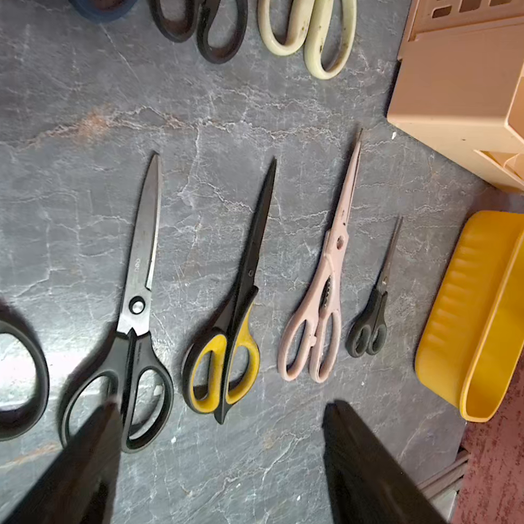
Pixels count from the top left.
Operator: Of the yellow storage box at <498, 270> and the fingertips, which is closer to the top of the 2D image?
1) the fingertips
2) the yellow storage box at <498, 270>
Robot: 2
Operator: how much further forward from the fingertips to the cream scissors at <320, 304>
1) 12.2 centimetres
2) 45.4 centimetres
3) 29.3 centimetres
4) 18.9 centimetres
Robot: 4
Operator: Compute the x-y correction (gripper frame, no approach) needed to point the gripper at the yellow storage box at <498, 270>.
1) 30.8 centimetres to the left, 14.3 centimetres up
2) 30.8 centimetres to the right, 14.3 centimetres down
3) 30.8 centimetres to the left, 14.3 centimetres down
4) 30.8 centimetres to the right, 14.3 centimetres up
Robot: 2
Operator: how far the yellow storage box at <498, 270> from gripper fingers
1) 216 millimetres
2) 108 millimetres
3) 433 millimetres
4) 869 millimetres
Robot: 3
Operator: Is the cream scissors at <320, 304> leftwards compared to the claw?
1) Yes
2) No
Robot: 2
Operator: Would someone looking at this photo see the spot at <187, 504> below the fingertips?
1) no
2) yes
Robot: 2
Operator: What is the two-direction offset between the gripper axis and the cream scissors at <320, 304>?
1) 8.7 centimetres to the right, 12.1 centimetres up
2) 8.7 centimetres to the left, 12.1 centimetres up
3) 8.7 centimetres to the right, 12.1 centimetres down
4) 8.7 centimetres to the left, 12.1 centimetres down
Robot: 3
